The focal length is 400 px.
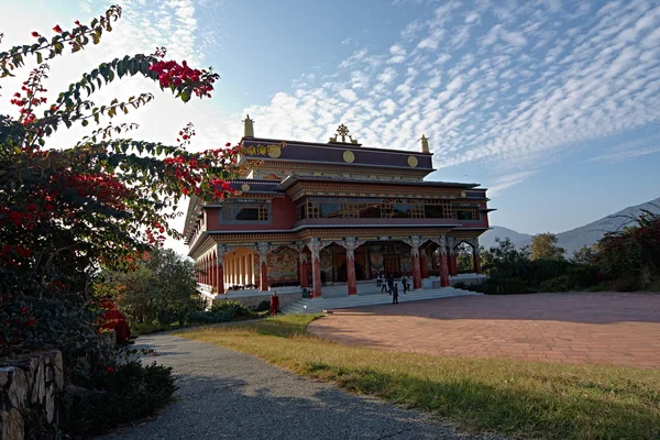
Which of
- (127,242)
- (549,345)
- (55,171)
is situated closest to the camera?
(55,171)

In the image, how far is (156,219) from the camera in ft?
20.1

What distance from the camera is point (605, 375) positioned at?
5191 mm

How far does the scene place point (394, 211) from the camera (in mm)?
25016

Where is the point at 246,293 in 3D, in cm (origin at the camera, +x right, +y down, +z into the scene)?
(-474, 418, 2262)

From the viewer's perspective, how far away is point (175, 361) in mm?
7984

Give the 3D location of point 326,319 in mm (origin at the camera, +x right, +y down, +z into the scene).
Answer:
(-167, 4315, 17172)

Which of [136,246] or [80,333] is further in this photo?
[136,246]

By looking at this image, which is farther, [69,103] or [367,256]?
[367,256]

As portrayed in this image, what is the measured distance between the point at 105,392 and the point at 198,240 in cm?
2693

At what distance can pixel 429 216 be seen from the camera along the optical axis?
26312mm

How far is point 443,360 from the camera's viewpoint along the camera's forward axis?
7031mm

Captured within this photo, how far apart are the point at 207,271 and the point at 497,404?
1199 inches

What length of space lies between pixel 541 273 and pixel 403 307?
1304 cm

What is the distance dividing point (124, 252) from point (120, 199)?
86 cm

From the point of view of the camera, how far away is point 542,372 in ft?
17.8

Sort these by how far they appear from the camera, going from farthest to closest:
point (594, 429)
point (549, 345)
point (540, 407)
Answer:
point (549, 345) > point (540, 407) > point (594, 429)

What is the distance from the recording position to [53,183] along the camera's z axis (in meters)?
4.43

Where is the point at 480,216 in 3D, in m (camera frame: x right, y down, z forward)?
(12.27, -0.31, 32.38)

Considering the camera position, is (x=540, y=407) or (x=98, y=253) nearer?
(x=540, y=407)

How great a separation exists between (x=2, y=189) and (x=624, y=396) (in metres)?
6.98

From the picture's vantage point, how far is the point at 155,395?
14.9ft

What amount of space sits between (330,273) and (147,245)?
75.0ft
